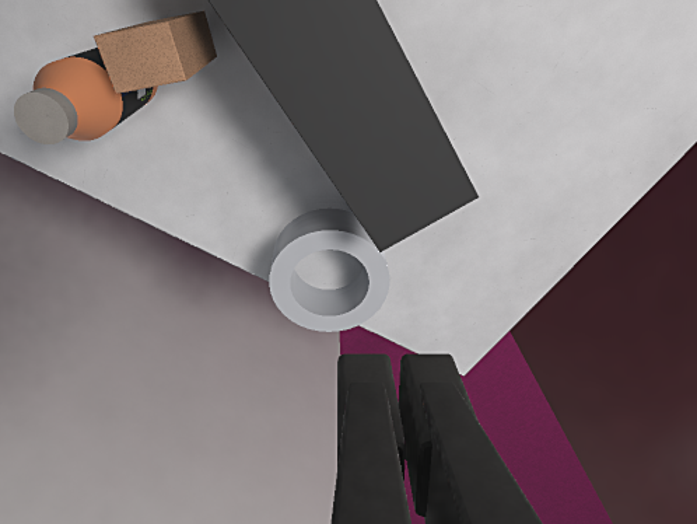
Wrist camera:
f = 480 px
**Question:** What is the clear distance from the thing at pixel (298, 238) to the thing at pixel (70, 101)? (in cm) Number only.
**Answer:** 16.4

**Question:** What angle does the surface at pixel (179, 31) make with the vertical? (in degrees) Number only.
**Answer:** 0

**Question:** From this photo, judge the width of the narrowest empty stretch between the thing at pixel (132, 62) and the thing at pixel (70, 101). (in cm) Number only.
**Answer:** 0.6

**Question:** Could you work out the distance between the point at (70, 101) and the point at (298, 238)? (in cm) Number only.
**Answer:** 20.6

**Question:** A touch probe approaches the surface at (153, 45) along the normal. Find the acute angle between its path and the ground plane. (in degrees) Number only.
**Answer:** 90

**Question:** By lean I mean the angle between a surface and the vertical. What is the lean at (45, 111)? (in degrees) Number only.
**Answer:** 90

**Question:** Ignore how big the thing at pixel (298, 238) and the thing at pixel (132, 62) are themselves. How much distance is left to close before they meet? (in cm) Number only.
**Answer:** 15.8

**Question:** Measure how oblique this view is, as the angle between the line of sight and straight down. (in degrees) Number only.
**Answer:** 30

